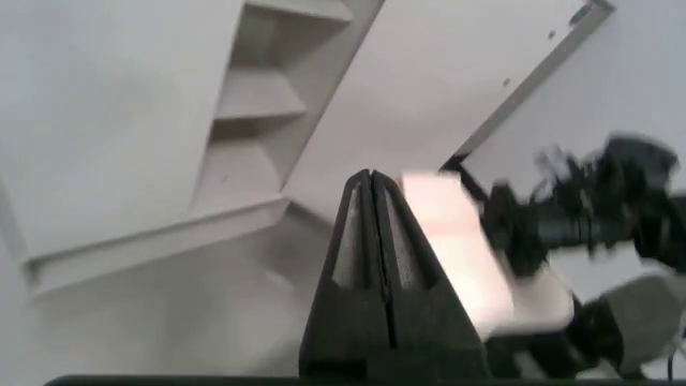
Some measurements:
Q1. Can you tell how much farther the camera is from the spot at (97, 127) than from the spot at (84, 53) (centimetres)? Use a full sentence.
A1. The distance from the camera to the spot at (97, 127) exceeds that to the spot at (84, 53) by 5.9 cm.

Q2. If you measured from the camera, would the spot at (90, 104) or the spot at (51, 33) be closer? Use a full sentence.
A2. Looking at the spot at (90, 104) and the spot at (51, 33), what sits nearer the lens is the spot at (51, 33).

Q3. depth of the spot at (146, 72)
Report lengths in centimetres. Use a full sentence.
A3. The distance between the lens and the spot at (146, 72) is 36.6 cm.

Q4. Please tell me the depth of the spot at (131, 72) as seen from the camera. Report lengths in centimetres. Use a full sentence.
A4. The picture puts the spot at (131, 72) at a depth of 35.5 cm.

Q5. Give me the depth of the spot at (59, 84). Report lengths in centimetres. Tell me briefly.
A5. The camera depth at the spot at (59, 84) is 32.0 cm.

